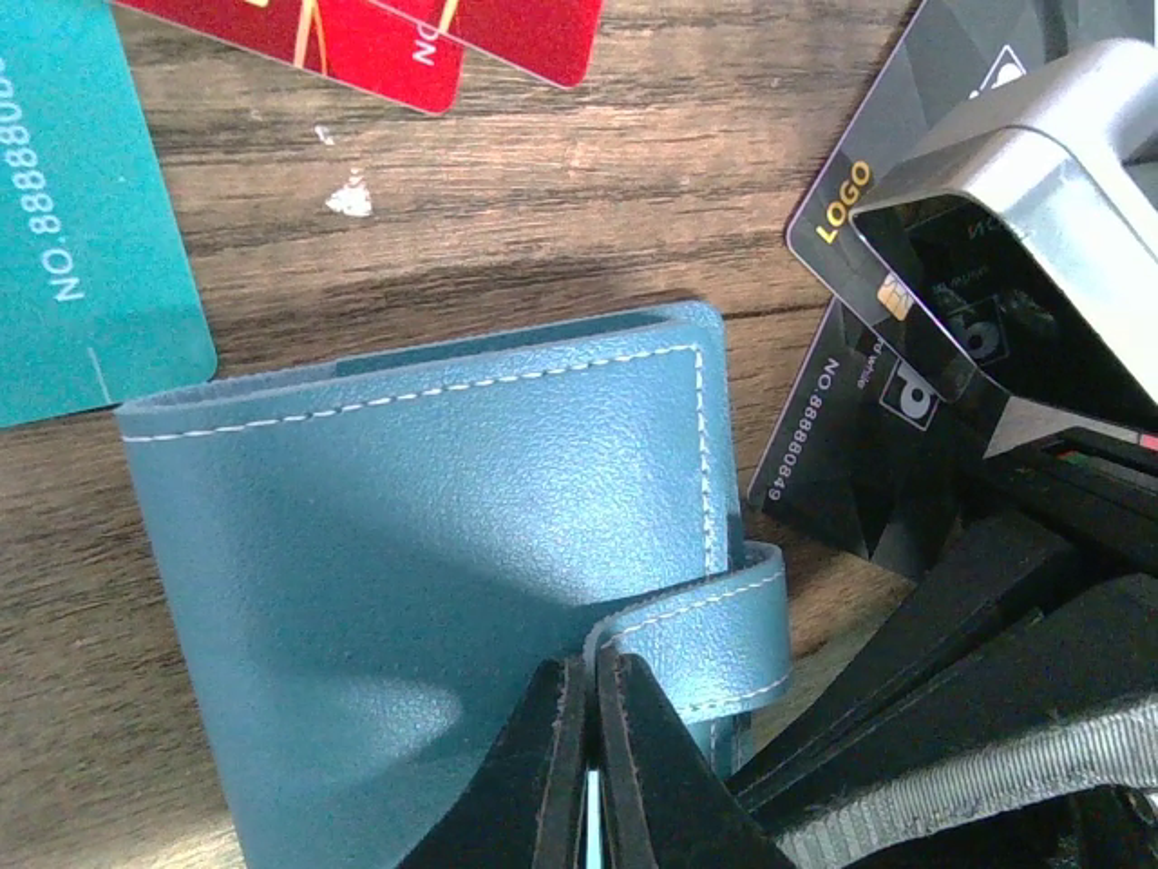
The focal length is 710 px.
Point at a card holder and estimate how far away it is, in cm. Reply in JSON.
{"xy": [391, 529], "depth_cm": 7.9}
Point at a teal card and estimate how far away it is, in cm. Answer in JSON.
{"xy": [102, 321], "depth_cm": 7.4}
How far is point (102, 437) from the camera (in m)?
0.078
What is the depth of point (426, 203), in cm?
8.8
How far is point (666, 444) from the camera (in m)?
0.089
